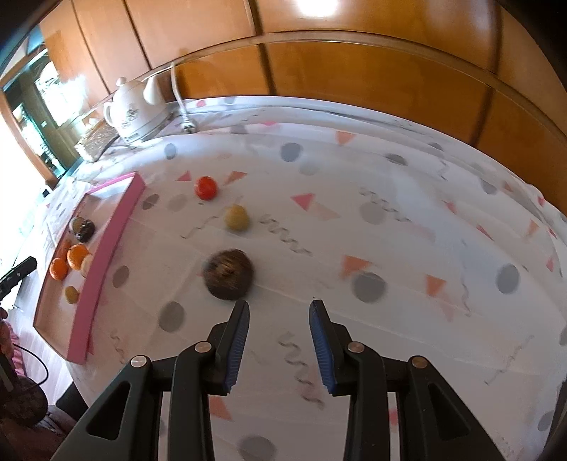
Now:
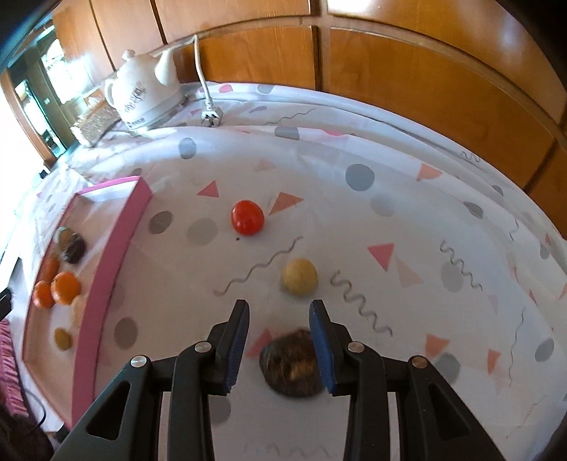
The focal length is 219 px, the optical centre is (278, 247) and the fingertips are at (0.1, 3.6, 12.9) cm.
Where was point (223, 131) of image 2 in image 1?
[195, 136]
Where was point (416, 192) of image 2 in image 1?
[336, 154]
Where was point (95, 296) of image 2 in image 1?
[100, 257]
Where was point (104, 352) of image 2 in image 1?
[103, 295]
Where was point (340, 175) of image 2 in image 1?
[276, 153]
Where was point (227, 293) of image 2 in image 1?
[190, 237]
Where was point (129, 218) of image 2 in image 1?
[128, 202]
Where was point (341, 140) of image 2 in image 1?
[276, 128]
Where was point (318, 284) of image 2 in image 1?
[251, 223]
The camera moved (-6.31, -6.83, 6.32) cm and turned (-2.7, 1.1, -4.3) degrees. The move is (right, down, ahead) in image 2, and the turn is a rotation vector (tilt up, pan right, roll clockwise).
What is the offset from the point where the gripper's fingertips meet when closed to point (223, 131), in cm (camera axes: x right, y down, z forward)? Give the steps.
Match in image 1: (195, 136)
Lens distortion: too large to triangulate
Depth by eye ≈ 24.1 cm
Right of the camera ≈ -7.0 cm
Down from the camera ≈ -14.5 cm
From the fingertips = (right, down, depth) − fingertips = (-7.0, -14.5, 24.1) − (0.1, 3.6, 12.9) = (-7.1, -18.1, 11.2) cm
Would the fingertips close on that exact spot? no
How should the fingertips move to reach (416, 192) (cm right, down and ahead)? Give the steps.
Match in image 1: (336, 154)
Lens distortion: too large to triangulate
Depth by eye ≈ 18.9 cm
Right of the camera ≈ 14.3 cm
Down from the camera ≈ -5.7 cm
From the fingertips = (right, down, depth) − fingertips = (14.3, -5.7, 18.9) − (0.1, 3.6, 12.9) = (14.2, -9.3, 6.0) cm
Would the fingertips close on that exact spot? no
